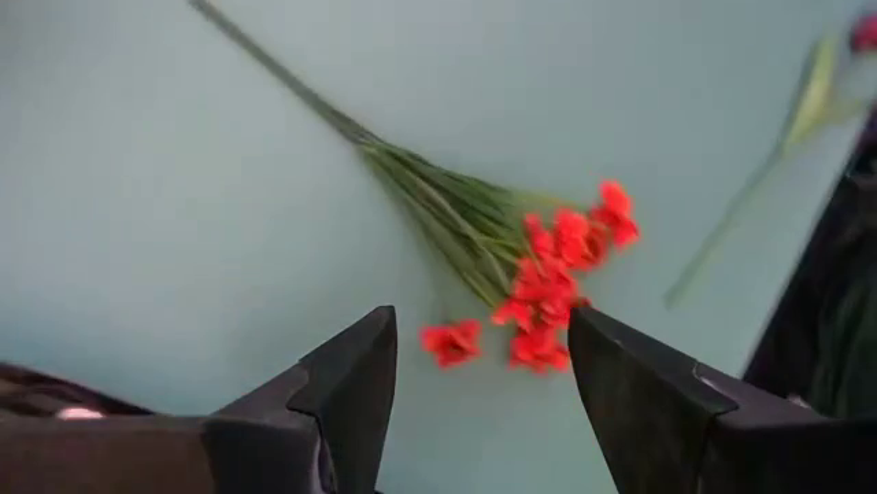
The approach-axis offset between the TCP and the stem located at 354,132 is 7.0 in.
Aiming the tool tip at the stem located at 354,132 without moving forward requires 2.5 in left and 1.2 in up.
